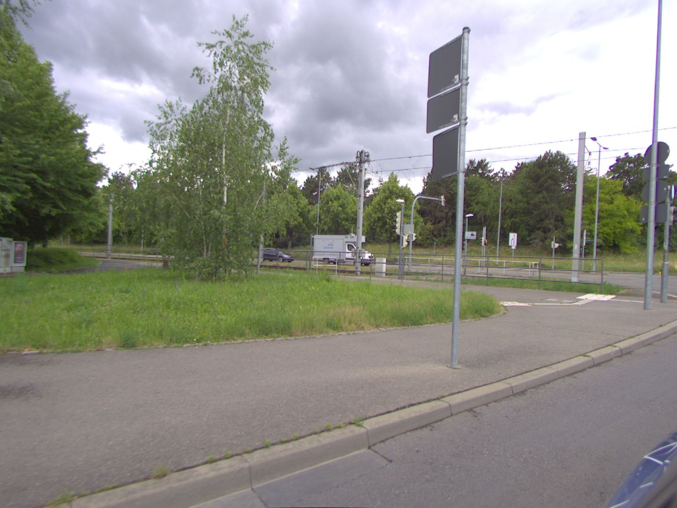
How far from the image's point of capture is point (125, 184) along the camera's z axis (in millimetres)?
18000

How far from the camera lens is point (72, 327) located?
614cm

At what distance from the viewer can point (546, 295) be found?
14850 mm

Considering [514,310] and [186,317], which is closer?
[186,317]

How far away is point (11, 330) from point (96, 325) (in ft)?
3.46

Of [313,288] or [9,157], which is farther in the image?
[9,157]

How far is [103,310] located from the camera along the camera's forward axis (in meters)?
7.14

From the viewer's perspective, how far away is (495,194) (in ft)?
219

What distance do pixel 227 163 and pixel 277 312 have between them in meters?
6.74

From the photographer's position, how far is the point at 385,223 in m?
50.4

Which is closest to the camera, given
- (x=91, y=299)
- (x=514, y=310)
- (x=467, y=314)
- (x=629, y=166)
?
(x=91, y=299)

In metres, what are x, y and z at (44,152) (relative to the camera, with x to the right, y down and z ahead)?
(-13.52, -4.47, 18.69)

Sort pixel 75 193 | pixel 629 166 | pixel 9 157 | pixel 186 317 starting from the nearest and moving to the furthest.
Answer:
pixel 186 317 → pixel 9 157 → pixel 75 193 → pixel 629 166

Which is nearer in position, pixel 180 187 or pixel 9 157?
pixel 180 187

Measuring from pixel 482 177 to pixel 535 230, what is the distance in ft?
39.2

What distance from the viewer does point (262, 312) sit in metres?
7.31

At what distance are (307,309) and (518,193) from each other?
6500 centimetres

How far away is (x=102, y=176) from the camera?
24.1m

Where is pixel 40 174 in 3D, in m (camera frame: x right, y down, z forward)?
(-13.82, -3.53, 18.85)

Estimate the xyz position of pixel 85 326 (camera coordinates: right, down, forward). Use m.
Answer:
(-3.87, 1.07, 6.27)

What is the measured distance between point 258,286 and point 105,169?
1874 centimetres

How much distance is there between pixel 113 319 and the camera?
6590mm

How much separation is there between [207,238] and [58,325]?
5984mm
